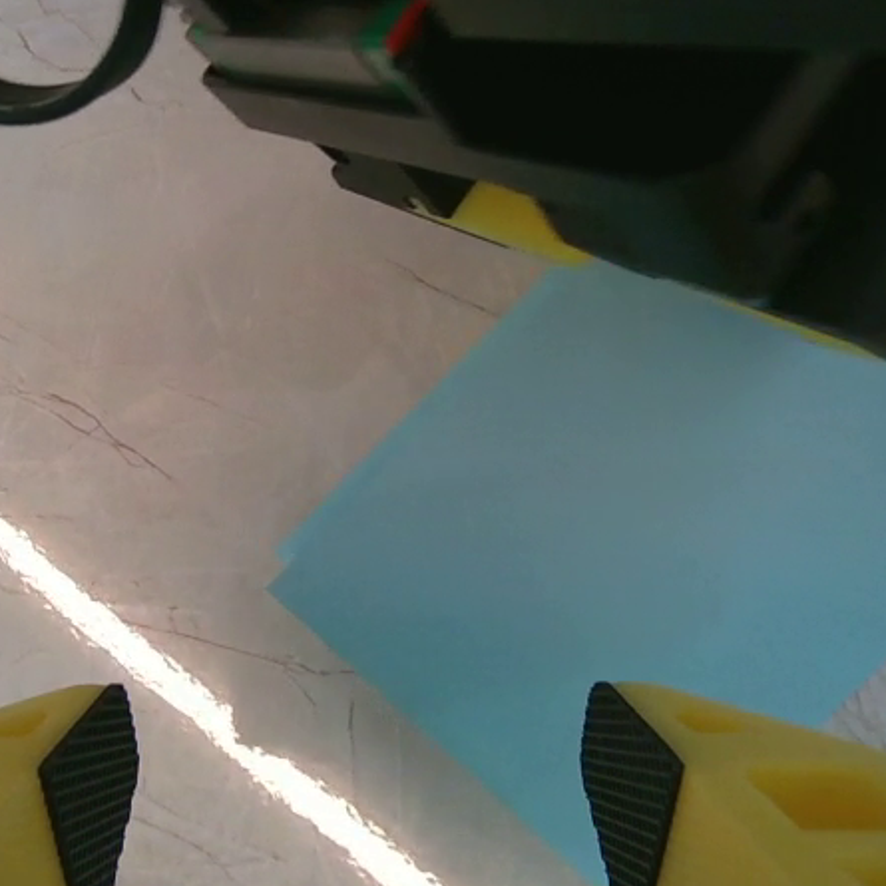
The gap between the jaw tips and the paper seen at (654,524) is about 8 cm.
